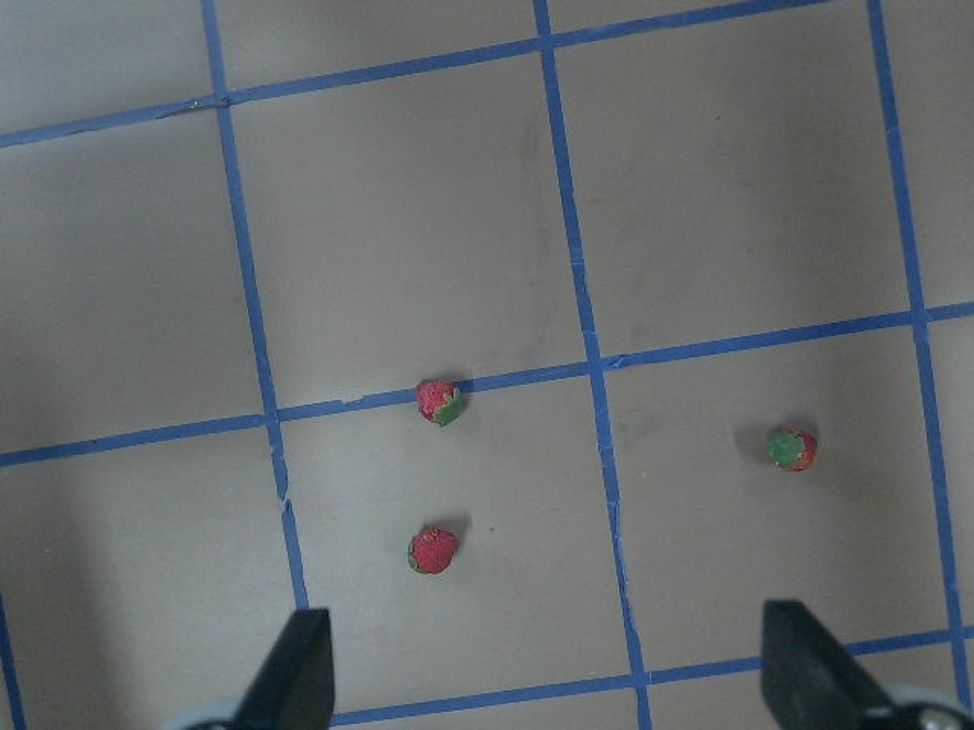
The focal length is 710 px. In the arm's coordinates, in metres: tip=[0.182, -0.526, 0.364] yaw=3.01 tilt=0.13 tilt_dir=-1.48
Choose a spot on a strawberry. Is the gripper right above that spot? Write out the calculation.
Strawberry: pixel (437, 396)
Spot straight below the gripper: (525, 453)
Error right in the image ≈ -0.062 m
Error up in the image ≈ 0.044 m
Image right, in the arm's axes = (cos(yaw), sin(yaw)) = (cos(3.01), sin(3.01)) = (-0.991, 0.131)
Image up, in the arm's axes = (-sin(yaw), cos(yaw)) = (-0.131, -0.991)
Move = error right × image right + error up × image up = -0.062 × (-0.991, 0.131) + 0.044 × (-0.131, -0.991) = (0.056, -0.052) m
Goal = tip + move = (0.182, -0.526) + (0.056, -0.052) = (0.238, -0.578) m
Distance to move = √(0.056² + (-0.052)²) = 0.076 m
Lined up (within 0.02 m)? 0.076 ≥ 0.02, so no
